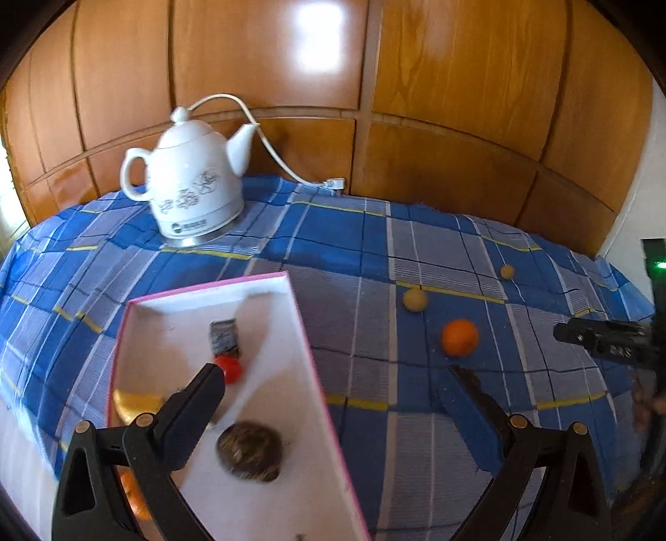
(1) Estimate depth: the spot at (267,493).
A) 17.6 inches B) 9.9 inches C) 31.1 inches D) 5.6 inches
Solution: D
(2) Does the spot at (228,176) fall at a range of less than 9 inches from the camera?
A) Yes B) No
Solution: B
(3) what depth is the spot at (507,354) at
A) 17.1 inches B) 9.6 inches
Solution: B
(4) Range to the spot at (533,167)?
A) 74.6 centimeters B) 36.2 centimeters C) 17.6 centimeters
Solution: B
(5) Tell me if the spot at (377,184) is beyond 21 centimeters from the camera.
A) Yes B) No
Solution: A
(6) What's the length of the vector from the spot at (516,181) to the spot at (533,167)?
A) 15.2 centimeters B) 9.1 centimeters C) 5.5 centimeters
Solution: C
